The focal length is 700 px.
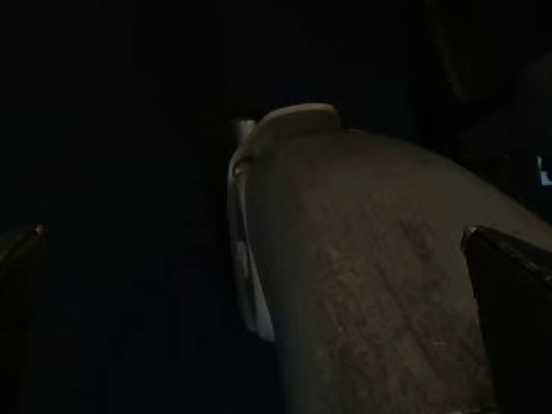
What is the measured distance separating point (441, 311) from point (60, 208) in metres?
0.497

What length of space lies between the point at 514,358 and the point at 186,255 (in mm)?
517

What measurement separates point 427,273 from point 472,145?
0.516m

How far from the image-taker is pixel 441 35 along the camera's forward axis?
24.94 inches

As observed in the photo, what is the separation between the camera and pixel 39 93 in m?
0.572

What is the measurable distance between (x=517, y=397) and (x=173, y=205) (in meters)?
0.517

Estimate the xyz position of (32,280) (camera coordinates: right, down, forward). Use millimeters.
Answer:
(-35, 11, 98)

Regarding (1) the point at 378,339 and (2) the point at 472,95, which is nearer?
(1) the point at 378,339

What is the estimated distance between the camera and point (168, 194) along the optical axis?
0.599 m

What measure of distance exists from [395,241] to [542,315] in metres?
0.063

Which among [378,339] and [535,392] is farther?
[378,339]

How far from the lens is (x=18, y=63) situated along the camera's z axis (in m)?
0.567

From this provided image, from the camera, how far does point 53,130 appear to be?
1.889 ft

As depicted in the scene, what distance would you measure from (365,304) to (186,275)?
1.568ft

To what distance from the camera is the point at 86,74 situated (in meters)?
0.580

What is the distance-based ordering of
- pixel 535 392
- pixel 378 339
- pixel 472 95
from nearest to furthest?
1. pixel 535 392
2. pixel 378 339
3. pixel 472 95

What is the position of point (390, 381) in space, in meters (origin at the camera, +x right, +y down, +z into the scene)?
(0.019, 0.029, 0.122)

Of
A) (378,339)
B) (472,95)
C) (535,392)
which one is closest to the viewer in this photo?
(535,392)

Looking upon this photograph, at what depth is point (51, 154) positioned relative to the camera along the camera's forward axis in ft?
1.892

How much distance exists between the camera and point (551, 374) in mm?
88

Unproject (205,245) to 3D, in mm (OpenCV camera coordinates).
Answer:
(-61, 33, 606)

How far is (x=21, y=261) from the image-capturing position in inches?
3.68
